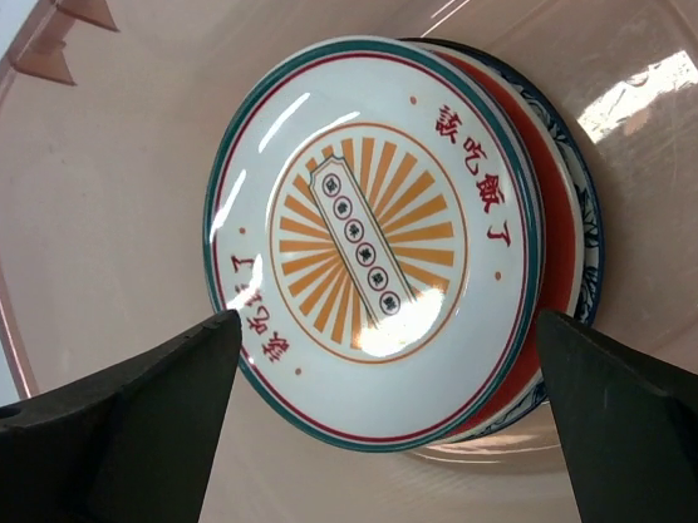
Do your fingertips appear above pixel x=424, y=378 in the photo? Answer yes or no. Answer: Yes.
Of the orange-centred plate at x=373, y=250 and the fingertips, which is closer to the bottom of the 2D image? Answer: The fingertips.
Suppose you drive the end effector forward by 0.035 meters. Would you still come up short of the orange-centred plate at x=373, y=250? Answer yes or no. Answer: Yes.
